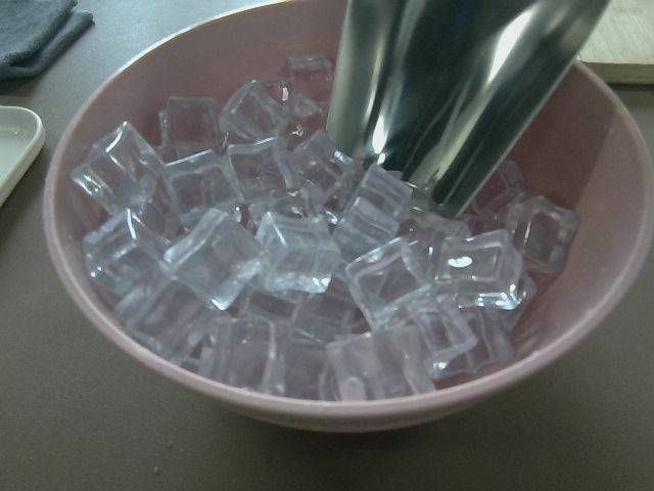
The nearer to the camera, of the point at column 9, row 257 and the point at column 67, row 148, is the point at column 67, row 148.
Along the optical axis, the point at column 68, row 81 is offset behind the point at column 219, row 54 by 14.5 cm.
The scene depth at the point at column 181, row 230 is 18.3 cm.
